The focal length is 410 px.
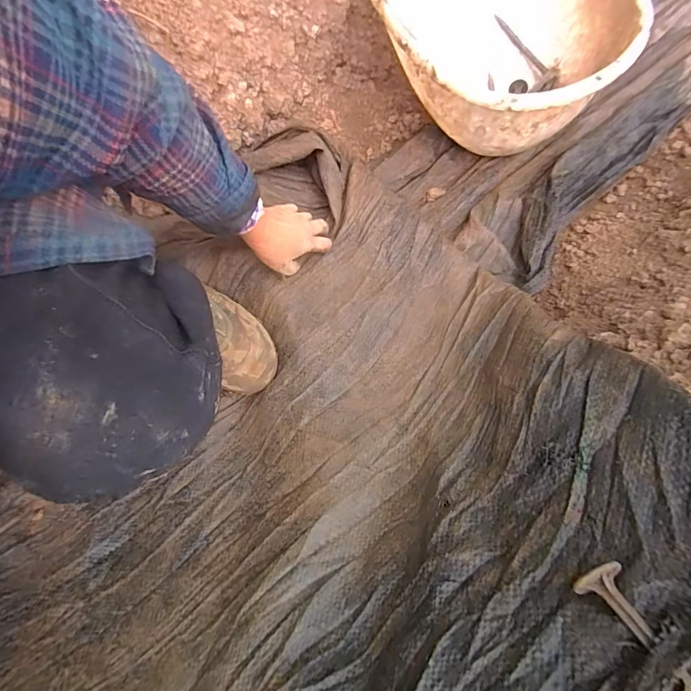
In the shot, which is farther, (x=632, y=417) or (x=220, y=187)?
(x=220, y=187)

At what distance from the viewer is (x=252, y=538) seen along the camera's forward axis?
17.66 inches

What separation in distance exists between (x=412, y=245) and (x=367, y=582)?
0.444 meters

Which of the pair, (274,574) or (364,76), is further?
(364,76)

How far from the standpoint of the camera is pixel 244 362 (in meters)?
0.525

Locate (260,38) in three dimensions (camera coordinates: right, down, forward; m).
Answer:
(-0.132, -0.475, 0.637)

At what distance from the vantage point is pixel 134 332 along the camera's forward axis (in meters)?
0.215

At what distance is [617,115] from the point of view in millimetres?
733

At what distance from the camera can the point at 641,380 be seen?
0.350 meters

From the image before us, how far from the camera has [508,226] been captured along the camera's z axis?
65.9cm

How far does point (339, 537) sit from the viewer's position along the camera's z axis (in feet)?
1.380

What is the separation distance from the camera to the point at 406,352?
0.549 metres

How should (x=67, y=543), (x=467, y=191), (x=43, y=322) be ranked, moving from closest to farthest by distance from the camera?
1. (x=43, y=322)
2. (x=67, y=543)
3. (x=467, y=191)

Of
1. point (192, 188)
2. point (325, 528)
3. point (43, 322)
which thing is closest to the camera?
point (43, 322)

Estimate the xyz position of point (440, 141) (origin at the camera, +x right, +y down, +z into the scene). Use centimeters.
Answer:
(16.4, -35.1, 71.0)

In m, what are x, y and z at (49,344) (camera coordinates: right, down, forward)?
(-0.138, 0.000, 0.191)

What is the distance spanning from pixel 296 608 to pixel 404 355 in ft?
1.012

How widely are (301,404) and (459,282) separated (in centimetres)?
28.3

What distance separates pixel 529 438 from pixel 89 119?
0.410 meters

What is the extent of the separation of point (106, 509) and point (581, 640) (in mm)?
504

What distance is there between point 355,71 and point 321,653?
0.844m

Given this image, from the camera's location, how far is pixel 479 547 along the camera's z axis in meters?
0.342

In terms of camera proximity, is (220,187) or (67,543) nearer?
(220,187)
